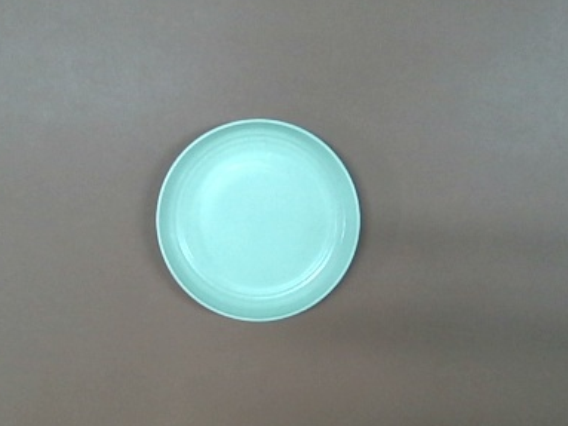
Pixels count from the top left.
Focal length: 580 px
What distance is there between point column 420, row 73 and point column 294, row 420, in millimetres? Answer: Close to 383 mm.
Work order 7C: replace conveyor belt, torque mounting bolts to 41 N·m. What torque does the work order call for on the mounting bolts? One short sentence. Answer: The mounting bolts should be torqued to 41 N·m.
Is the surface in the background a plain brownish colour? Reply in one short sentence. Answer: Yes, the background surface is plain and brownish.
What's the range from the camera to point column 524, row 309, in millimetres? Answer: I'd say 616 mm.
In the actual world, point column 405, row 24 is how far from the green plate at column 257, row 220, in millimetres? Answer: They're about 234 mm apart.
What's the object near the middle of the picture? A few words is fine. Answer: A round pale green plate
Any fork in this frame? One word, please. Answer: No
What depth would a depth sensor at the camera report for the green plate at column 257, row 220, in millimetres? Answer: Around 587 mm.
